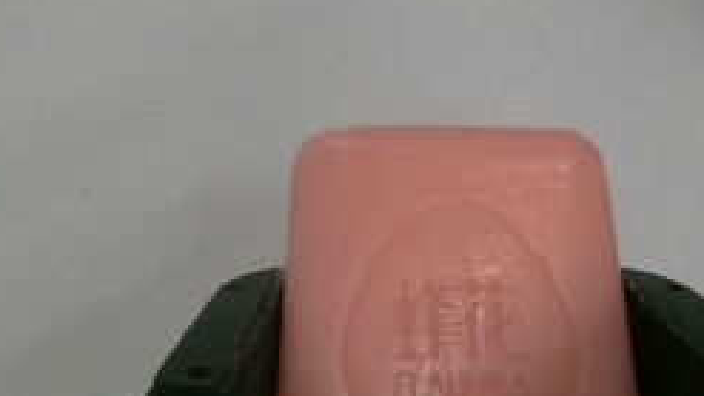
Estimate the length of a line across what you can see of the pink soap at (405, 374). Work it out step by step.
Actual span ≈ 4.5 cm
Edge pixels: (283, 374), (631, 374)
Span in pixels = 631 − 283 = 348 px
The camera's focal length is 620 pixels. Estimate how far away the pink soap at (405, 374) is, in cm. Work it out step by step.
Depth = focal length × actual span ÷ span in pixels = 620 × 4.5 ÷ 348 = 8.0 cm
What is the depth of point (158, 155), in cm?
15.6
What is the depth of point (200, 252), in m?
0.147
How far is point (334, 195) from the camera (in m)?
0.084
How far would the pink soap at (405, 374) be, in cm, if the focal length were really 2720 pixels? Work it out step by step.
Depth = focal length × actual span ÷ span in pixels = 2720 × 4.5 ÷ 348 = 35.2 cm
